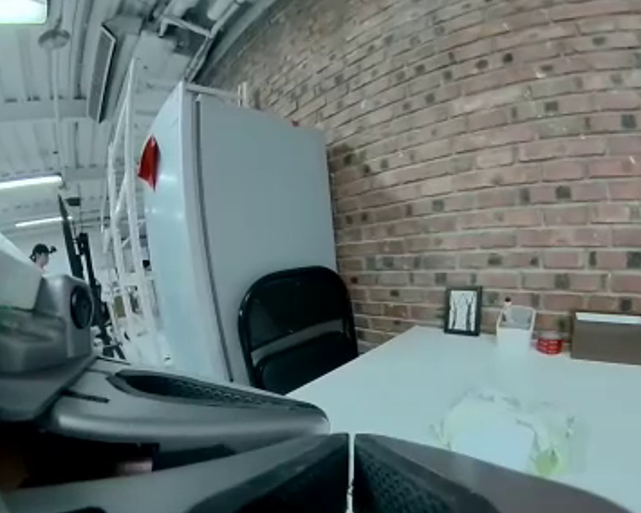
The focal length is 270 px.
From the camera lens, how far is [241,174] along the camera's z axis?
78.4 centimetres

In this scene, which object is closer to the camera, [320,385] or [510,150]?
[320,385]

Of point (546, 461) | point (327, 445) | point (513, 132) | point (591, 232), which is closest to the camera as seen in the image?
point (327, 445)

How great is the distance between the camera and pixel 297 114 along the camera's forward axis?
126.2 centimetres

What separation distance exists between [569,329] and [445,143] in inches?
25.77

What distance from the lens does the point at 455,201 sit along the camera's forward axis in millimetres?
769

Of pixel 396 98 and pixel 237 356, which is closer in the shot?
pixel 237 356

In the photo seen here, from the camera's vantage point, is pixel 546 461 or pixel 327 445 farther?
pixel 546 461

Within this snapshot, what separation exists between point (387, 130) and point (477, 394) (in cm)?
88.6

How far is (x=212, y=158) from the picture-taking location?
724 millimetres

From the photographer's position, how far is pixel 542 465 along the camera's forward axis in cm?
19.3

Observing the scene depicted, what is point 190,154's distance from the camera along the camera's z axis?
68.3cm

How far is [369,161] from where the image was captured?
3.251 ft

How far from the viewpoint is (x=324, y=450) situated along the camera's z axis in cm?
8.3

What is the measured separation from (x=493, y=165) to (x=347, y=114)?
60.3 cm

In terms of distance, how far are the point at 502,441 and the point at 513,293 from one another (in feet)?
1.82

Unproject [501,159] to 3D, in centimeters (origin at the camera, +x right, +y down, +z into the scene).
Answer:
(49.2, -29.0, 66.2)

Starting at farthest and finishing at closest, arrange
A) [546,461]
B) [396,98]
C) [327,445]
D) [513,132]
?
[396,98] > [513,132] > [546,461] > [327,445]

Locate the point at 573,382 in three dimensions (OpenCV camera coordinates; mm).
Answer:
(492, 228, 360)

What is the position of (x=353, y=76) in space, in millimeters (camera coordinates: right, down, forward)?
(111, -717, 1011)

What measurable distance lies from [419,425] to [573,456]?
23.5cm

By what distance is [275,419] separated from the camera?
8.9cm

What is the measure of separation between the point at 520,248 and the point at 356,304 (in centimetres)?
64.4
